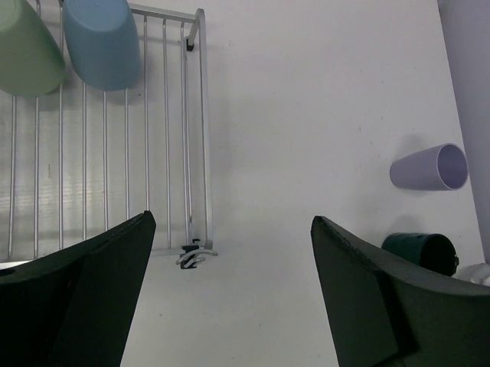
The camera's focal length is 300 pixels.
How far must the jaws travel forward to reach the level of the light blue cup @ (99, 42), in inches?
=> Something like 7.6 inches.
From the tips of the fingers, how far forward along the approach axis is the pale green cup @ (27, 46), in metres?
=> Estimated 0.182 metres.
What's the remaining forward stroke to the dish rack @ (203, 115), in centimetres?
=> Close to 21.4 centimetres.
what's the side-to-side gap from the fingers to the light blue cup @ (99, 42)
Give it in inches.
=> 5.1 inches left, more or less.
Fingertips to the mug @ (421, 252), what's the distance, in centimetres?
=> About 43.8 centimetres from the mug @ (421, 252).
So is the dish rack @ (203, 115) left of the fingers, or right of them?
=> Easy: left.
